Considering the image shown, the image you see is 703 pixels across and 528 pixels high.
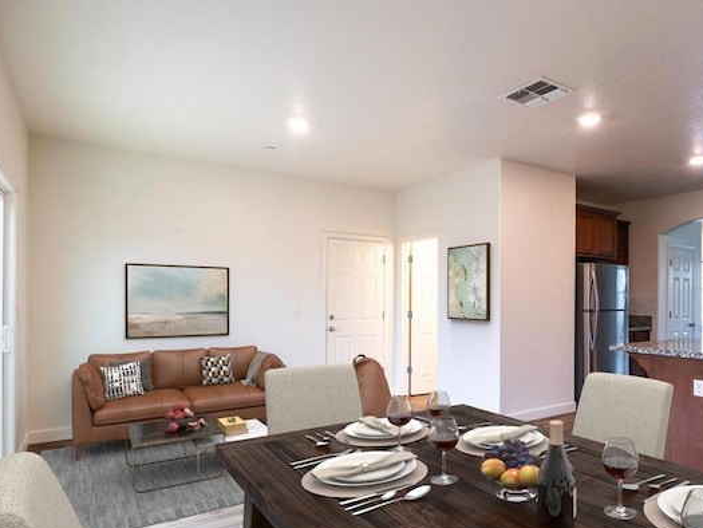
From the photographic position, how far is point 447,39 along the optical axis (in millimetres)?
2563

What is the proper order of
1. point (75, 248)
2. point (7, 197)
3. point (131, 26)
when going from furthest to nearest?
point (75, 248) → point (7, 197) → point (131, 26)

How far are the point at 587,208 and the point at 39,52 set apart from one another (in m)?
5.54

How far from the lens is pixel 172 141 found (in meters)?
4.53

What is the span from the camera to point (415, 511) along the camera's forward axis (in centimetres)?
116

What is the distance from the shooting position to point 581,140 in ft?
13.5

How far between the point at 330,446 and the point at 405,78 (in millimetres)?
2305

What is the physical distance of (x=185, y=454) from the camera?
3.87 meters

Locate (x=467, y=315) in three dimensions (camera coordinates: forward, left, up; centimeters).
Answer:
(510, -123, -55)

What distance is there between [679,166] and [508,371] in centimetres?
278

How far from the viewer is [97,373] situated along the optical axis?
427 cm

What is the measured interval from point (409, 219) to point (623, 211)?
326 centimetres

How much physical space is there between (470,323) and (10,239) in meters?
4.10

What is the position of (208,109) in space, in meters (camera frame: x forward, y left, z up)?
(3.71, 1.06, 1.15)

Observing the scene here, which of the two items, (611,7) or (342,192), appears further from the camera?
(342,192)

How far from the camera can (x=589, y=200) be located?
6.72m

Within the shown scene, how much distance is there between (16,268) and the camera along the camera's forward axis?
12.4 ft

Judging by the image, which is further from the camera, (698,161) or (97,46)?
(698,161)

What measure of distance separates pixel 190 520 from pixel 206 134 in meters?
2.98

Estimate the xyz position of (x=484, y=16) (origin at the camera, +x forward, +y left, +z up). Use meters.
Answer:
(2.34, -0.65, 1.20)

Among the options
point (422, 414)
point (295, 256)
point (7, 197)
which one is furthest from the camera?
point (295, 256)

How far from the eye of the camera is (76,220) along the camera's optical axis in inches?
185

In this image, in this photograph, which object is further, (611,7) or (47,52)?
(47,52)
